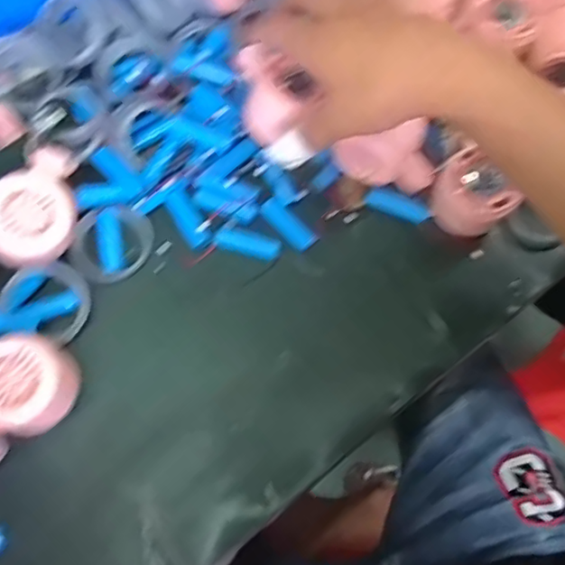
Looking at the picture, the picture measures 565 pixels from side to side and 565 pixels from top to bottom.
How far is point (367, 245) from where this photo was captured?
46.5 cm

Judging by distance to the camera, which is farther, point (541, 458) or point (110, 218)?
point (541, 458)

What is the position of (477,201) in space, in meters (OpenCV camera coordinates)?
(0.142, -0.059, 0.430)

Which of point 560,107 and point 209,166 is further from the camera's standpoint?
point 209,166

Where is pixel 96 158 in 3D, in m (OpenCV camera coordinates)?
(-0.145, -0.097, 0.459)

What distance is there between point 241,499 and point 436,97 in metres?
0.289

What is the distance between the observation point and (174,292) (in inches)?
18.11

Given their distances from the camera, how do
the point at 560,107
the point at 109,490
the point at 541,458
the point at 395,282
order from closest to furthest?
the point at 560,107, the point at 109,490, the point at 395,282, the point at 541,458

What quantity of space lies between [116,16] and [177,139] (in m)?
0.117

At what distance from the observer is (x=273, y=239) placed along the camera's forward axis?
46.3 centimetres

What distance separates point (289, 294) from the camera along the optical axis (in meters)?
0.455

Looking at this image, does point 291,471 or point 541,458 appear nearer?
point 291,471

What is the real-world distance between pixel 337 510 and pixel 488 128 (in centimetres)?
60.9

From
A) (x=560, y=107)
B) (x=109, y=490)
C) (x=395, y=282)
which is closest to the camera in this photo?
(x=560, y=107)

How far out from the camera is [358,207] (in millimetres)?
478

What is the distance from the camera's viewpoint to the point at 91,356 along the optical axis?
442 millimetres

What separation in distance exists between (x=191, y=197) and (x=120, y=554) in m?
0.263

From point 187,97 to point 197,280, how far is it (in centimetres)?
15.3

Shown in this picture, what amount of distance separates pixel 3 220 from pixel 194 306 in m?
0.147

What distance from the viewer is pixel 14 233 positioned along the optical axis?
1.316ft

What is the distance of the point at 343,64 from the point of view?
352mm

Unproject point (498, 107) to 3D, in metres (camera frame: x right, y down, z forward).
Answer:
(0.117, -0.095, 0.320)

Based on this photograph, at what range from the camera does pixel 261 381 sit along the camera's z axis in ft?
1.443
